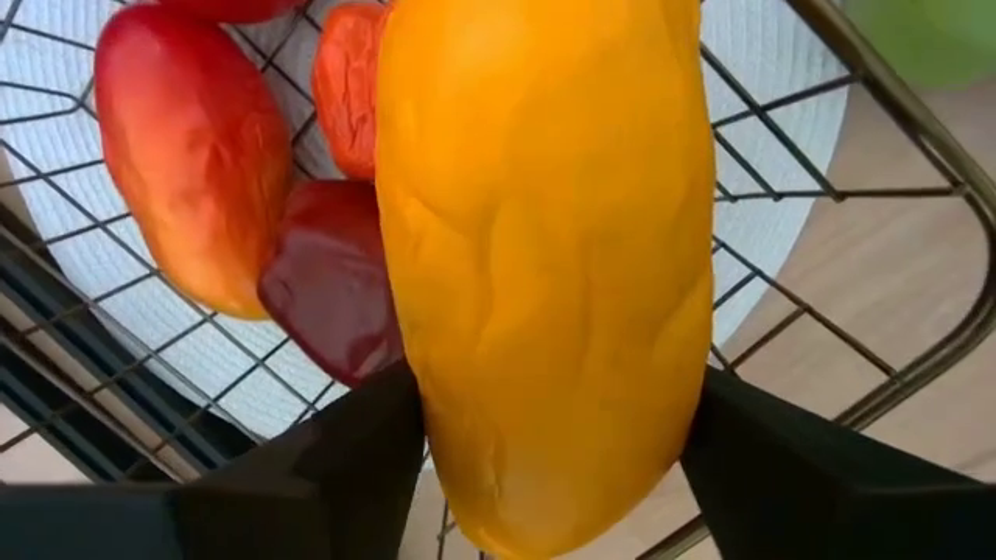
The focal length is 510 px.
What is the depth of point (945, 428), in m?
0.226
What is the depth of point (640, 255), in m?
0.071
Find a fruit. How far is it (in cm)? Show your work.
Pixel: (195, 137)
Endpoints: (123, 198), (283, 118)
Apparent span = √((283 - 123)² + (198 - 118)²) = 179 px
True span ≈ 6.1 cm
Depth = focal length × true span / apparent span = 510 × 6.1 / 179 = 17.4 cm
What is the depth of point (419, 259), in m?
0.074
